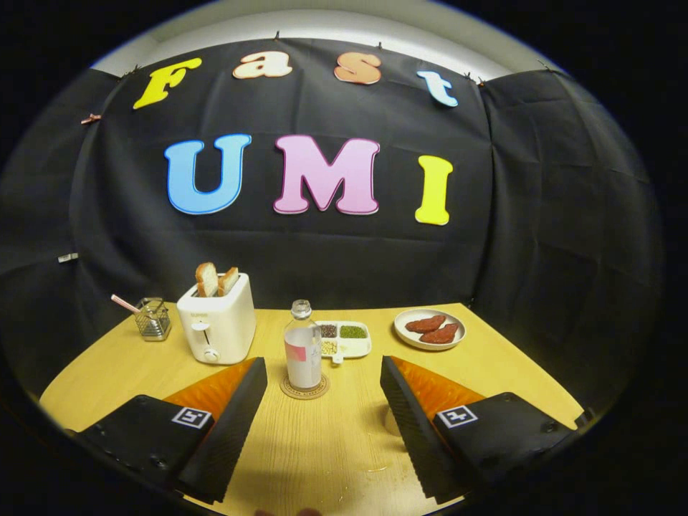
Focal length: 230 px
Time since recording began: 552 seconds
Prompt: What's the depth to the bottle @ <302, 347>? Answer in a sentence.
Response: It's about 31.7 cm away.

Prompt: From where this photo was taken, how far away is pixel <411, 334>? Answer in a sentence.
Response: The camera is 55.9 cm from pixel <411, 334>.

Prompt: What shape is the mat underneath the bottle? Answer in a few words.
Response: Round and flat

Prompt: Let me know the depth of the toaster @ <219, 319>. Tell me briefly.
Response: Estimated at 35.9 cm.

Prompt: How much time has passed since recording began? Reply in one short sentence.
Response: 552 seconds have passed since recording began.

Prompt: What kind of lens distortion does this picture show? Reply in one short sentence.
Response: The picture has a strong fisheye distortion with dark, rounded edges.

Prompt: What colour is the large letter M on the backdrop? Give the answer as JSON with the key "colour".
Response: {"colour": "pink"}

